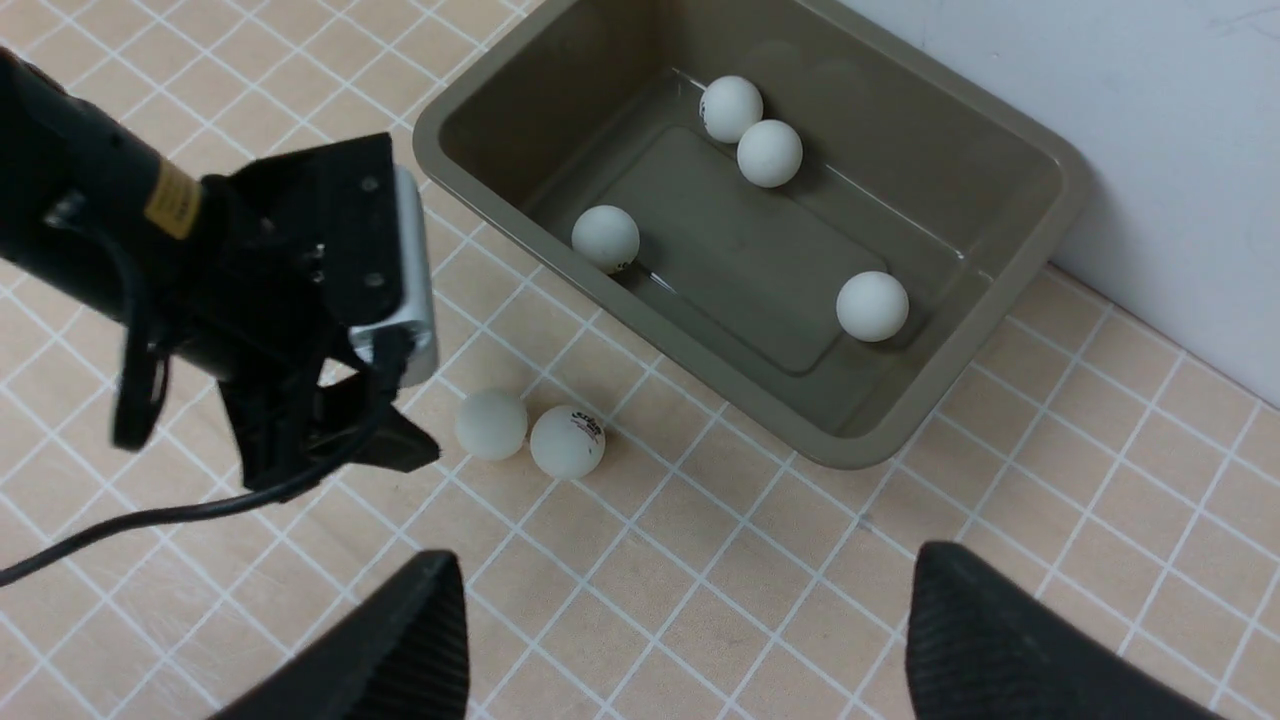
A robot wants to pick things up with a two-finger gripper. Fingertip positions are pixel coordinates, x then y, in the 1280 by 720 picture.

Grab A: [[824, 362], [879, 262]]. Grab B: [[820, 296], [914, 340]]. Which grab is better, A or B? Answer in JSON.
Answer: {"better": "A", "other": "blocked"}

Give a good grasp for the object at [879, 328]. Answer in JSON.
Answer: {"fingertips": [[823, 359], [881, 265]]}

